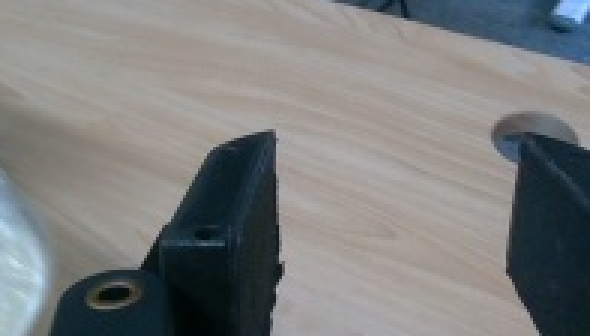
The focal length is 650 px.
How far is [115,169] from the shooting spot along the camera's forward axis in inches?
15.41

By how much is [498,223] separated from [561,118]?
0.315 ft

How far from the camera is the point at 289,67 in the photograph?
447mm

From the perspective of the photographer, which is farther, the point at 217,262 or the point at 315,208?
the point at 315,208

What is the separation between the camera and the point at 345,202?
13.93 inches

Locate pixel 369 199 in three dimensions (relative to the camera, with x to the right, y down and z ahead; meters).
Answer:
(0.041, 0.017, 0.355)

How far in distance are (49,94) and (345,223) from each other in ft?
0.773

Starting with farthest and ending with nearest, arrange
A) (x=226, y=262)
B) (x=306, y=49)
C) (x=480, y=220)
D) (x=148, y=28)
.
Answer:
(x=148, y=28) → (x=306, y=49) → (x=480, y=220) → (x=226, y=262)

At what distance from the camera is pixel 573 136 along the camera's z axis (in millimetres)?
373

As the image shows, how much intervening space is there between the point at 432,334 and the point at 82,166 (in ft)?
0.749

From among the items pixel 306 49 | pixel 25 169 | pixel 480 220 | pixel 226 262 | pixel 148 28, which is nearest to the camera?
pixel 226 262

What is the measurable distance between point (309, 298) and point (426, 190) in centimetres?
9.2

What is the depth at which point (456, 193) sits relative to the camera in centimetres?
35.1

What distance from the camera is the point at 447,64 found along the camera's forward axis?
435 mm

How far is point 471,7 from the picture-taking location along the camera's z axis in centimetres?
158.4

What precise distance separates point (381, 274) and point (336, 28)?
0.221 meters

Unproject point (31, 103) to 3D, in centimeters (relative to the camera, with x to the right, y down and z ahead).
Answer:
(-17.6, -4.3, 44.6)

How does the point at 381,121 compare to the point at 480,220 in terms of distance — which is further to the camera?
the point at 381,121

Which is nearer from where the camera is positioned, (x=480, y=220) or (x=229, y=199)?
(x=229, y=199)

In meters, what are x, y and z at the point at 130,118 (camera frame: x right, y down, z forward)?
(-0.105, -0.032, 0.424)

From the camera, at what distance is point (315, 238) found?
0.338 metres

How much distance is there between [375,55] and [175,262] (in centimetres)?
39.3

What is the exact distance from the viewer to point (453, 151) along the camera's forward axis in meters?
0.375
